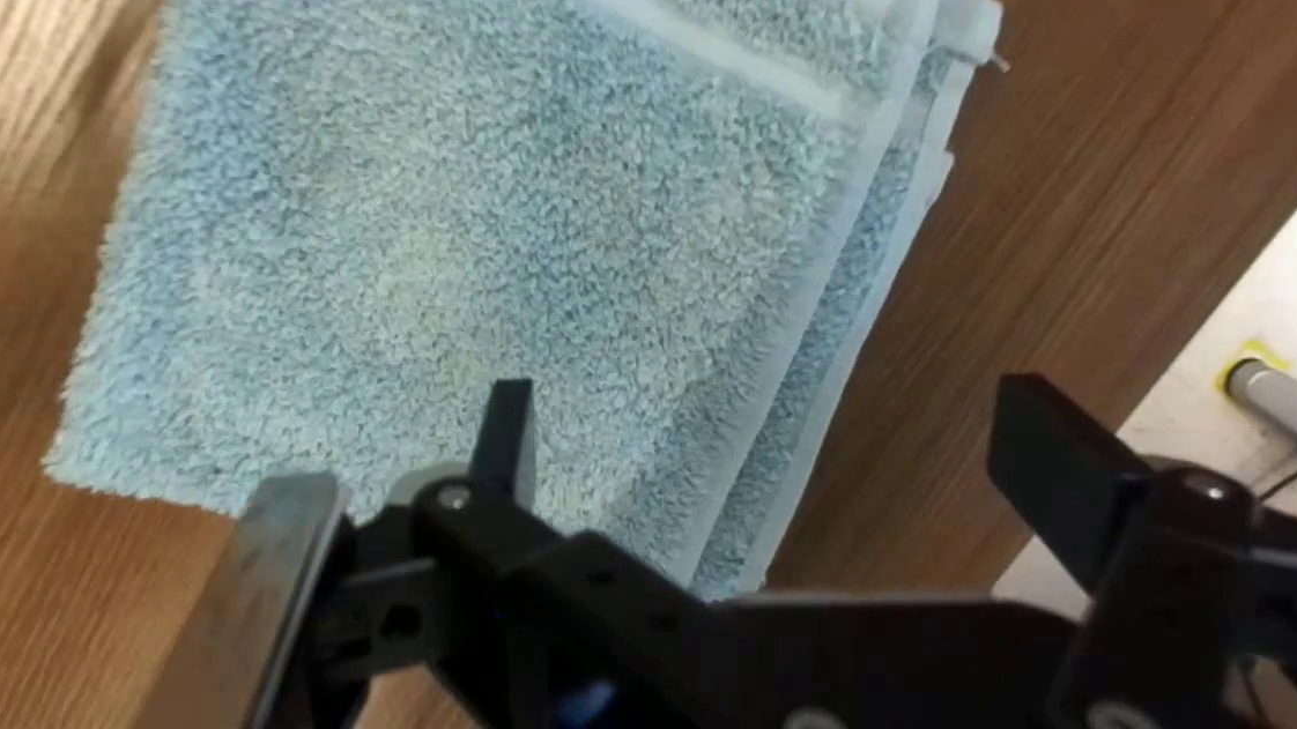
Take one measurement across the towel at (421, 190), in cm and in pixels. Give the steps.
Physical size: about 18.3 cm
Edges: (136, 141), (895, 272)
Size in the image = sqrt((895 - 136)^2 + (272 - 141)^2) = 770 px
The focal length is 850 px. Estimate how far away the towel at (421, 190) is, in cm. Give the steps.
Distance from the camera = focal length * physical size / size in the image = 850 * 18.3 / 770 = 20.2 cm
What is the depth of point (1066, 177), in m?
0.232
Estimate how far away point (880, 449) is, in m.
0.254
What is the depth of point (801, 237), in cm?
21.5
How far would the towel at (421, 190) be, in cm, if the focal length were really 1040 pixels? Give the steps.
Distance from the camera = focal length * physical size / size in the image = 1040 * 18.3 / 770 = 24.7 cm
